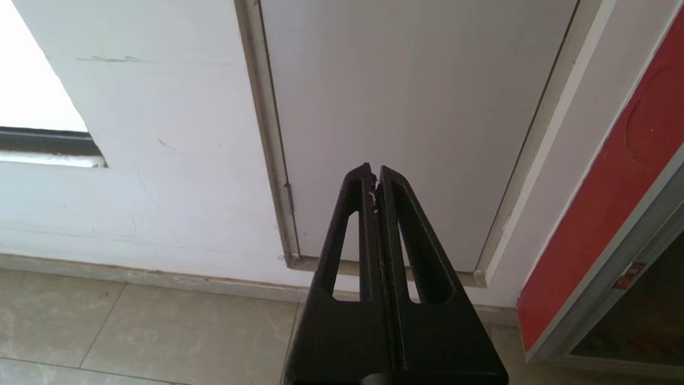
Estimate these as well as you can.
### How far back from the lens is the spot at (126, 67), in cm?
Roughly 74.0cm from the viewpoint.

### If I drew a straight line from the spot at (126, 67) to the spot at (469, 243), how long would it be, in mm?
It's about 838mm.

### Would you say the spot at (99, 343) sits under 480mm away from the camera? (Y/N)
N

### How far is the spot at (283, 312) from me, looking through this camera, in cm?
121.4cm, roughly.

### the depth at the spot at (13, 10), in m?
0.752m.

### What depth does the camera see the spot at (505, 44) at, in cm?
65.3cm from the camera.

